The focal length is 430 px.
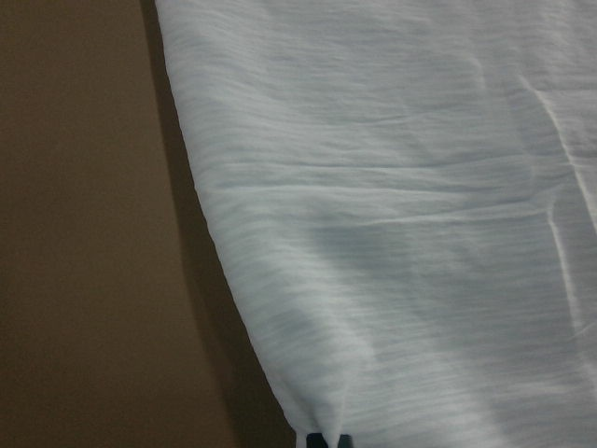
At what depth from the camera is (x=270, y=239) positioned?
7.26 inches

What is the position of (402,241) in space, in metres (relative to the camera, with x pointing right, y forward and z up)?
(0.049, 0.206, -0.007)

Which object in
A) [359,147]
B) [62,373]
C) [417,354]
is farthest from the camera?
[359,147]

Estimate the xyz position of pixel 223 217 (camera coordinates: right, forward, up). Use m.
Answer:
(-0.033, 0.187, 0.004)

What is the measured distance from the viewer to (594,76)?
250mm

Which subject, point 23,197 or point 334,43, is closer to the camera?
point 23,197

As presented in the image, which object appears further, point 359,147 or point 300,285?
point 359,147

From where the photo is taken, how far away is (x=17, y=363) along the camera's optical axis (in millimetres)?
171

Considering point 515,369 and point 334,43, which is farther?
point 334,43

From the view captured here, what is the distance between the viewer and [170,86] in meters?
0.211

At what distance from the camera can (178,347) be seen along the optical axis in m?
0.182

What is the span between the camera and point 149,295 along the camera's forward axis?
0.607 feet

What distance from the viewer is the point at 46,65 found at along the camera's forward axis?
203 mm

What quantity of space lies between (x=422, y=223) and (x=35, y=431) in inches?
7.29

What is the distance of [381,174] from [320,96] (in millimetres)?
50

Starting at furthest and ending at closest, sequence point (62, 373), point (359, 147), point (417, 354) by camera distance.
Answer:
point (359, 147), point (417, 354), point (62, 373)

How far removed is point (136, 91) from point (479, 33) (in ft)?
0.623

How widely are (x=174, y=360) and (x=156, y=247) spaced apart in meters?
0.049

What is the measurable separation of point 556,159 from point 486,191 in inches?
1.88

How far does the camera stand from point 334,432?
15.7 cm

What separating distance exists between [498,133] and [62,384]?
23.7 centimetres

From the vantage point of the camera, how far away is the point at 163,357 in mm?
180

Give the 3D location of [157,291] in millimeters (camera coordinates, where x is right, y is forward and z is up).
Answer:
(-61, 186, -28)
